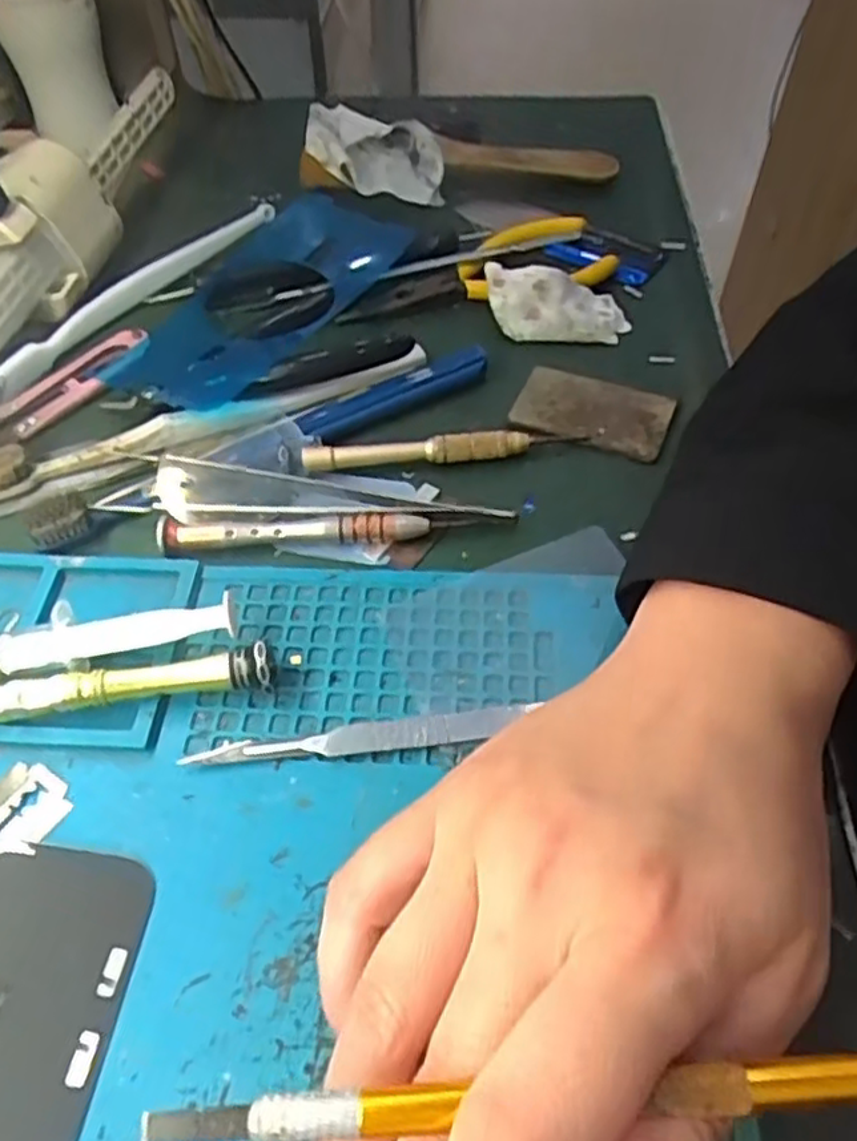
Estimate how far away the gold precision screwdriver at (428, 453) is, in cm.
30.3
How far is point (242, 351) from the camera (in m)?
0.350
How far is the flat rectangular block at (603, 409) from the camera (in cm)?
31.9
